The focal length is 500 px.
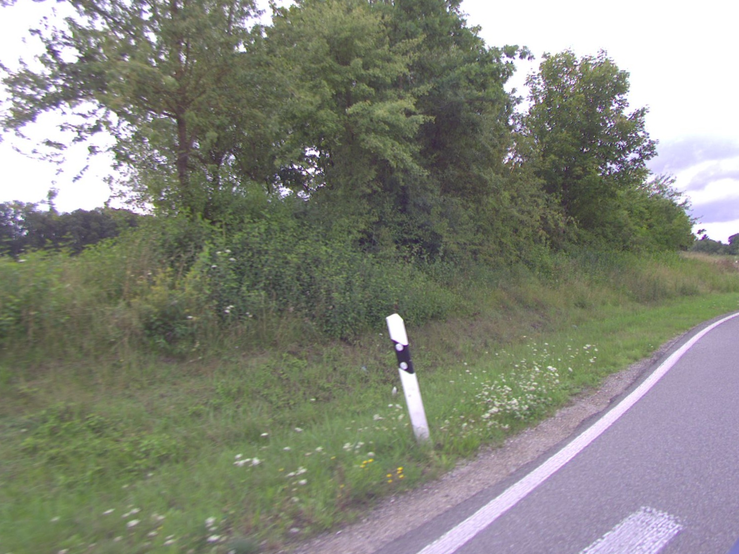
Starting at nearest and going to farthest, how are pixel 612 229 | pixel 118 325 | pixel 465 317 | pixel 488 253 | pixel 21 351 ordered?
pixel 21 351 < pixel 118 325 < pixel 465 317 < pixel 488 253 < pixel 612 229

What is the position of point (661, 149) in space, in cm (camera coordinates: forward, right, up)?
(1986, 1192, 498)

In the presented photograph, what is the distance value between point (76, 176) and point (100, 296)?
176cm

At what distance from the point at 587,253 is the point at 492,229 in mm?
7819

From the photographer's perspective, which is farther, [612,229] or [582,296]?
[612,229]

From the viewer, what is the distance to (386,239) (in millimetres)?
11477

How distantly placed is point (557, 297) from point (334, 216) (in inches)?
309

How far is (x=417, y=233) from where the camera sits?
41.0ft

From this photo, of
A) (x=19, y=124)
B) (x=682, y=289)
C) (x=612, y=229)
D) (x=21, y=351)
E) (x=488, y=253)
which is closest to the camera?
(x=21, y=351)

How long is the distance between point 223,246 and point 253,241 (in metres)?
0.70

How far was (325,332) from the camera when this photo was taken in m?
7.50

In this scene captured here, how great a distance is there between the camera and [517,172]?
688 inches

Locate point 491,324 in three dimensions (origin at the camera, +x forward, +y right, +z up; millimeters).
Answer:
(10761, 2652, -996)

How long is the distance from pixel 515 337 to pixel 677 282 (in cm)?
1621

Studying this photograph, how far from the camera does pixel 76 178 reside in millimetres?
6711

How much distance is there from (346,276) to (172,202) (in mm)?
3377

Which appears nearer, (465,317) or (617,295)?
(465,317)

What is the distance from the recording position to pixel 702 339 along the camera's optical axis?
30.3 feet

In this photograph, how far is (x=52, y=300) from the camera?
506cm

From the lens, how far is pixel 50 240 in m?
6.84

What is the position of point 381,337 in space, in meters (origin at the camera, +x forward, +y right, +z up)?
(8.25, 0.21, -0.97)

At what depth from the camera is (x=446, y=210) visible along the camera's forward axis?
13.5m

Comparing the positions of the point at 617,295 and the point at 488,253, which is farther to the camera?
the point at 617,295
